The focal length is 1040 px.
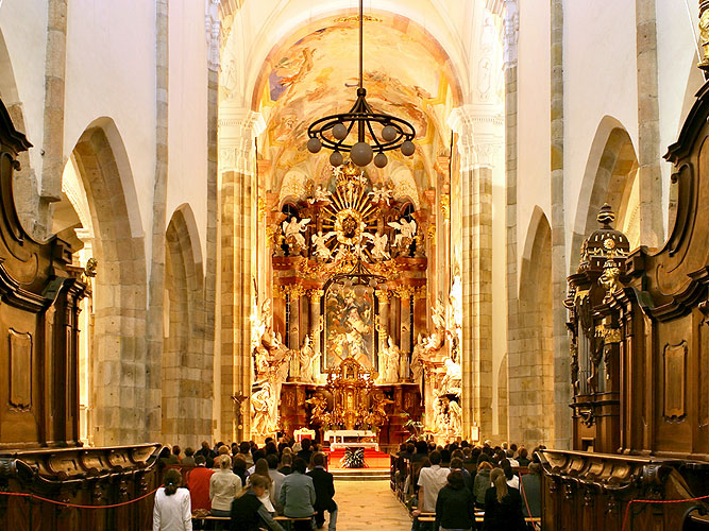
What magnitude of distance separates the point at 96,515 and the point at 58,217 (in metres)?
13.2

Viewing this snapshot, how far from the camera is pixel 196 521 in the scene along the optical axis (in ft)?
35.7

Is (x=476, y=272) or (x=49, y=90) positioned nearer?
(x=49, y=90)

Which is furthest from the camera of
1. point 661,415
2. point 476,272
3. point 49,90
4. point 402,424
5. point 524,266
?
point 402,424

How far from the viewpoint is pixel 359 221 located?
37282 mm

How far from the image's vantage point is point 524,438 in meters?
17.9

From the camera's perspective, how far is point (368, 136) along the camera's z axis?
109ft

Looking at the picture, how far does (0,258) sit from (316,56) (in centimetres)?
2235

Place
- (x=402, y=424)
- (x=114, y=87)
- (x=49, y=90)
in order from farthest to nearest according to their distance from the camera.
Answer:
(x=402, y=424)
(x=114, y=87)
(x=49, y=90)

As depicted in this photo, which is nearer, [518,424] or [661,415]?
[661,415]

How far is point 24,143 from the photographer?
28.8 ft

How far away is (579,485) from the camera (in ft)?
27.5

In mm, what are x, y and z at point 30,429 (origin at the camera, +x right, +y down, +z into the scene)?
(-2898, 1468, 9327)

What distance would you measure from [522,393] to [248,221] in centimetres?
882

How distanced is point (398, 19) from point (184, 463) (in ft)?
52.7

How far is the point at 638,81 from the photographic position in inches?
444

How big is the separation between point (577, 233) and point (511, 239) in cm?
416

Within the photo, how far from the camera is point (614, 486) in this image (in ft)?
24.0

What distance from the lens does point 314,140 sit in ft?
46.7

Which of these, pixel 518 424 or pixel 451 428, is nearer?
pixel 518 424

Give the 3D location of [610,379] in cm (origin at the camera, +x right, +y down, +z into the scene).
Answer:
(256, 114, 1046)

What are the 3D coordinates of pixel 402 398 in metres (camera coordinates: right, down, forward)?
(1.65, 4.60, 36.04)

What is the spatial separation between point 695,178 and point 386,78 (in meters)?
23.7
